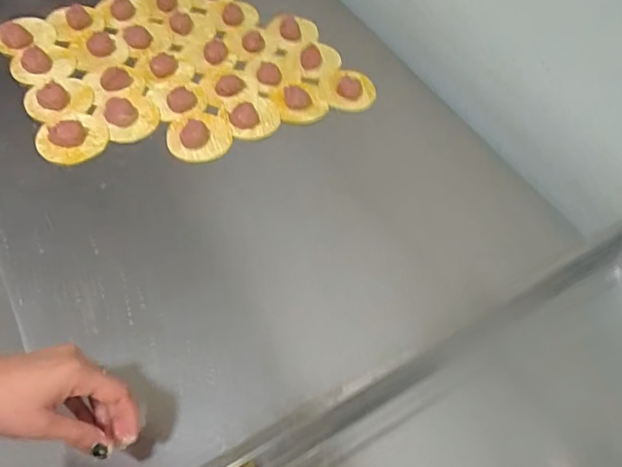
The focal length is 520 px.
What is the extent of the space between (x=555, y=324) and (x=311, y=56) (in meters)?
0.50

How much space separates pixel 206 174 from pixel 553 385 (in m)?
0.47

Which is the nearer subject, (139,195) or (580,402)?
(580,402)

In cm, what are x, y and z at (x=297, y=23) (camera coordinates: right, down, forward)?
(-2.2, -32.9, 81.2)

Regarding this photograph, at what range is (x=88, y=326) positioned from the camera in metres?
0.53

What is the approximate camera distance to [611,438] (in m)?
0.52

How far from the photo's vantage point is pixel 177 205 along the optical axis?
2.211 ft

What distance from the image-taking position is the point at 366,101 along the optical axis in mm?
729

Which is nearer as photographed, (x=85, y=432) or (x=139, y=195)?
(x=85, y=432)

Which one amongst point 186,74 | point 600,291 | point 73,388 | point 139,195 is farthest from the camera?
point 186,74

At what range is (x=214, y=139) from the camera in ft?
2.23

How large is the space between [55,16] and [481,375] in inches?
30.02

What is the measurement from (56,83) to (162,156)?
7.12 inches

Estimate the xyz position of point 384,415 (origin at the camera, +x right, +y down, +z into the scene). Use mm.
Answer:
(69, 170, 486)

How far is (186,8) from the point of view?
820 mm

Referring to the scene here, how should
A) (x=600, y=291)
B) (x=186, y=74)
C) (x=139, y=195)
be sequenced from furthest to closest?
1. (x=186, y=74)
2. (x=139, y=195)
3. (x=600, y=291)

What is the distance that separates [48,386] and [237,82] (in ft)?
1.59

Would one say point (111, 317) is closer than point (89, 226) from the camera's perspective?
Yes

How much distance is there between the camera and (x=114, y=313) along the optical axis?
0.54 meters

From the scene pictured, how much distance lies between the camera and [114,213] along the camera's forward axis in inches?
26.63

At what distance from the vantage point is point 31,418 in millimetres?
363

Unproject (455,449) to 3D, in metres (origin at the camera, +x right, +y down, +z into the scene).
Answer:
(0.137, 0.204, 0.491)

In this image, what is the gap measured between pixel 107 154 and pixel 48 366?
0.34 m
